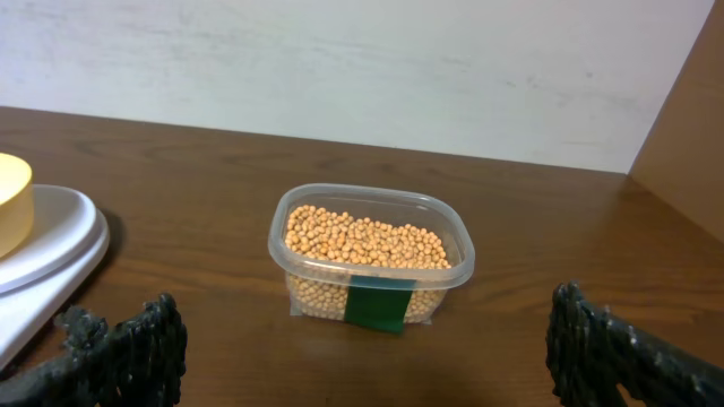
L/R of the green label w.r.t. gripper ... right
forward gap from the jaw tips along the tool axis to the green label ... 0.146 meters
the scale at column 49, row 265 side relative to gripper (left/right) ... left
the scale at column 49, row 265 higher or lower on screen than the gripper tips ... higher
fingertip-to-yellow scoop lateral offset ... 0.260 meters to the left
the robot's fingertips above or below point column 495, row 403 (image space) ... above
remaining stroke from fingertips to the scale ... 0.151 meters
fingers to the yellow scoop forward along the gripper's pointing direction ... 0.185 meters
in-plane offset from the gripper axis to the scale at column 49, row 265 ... 0.230 meters to the left, 0.083 meters down
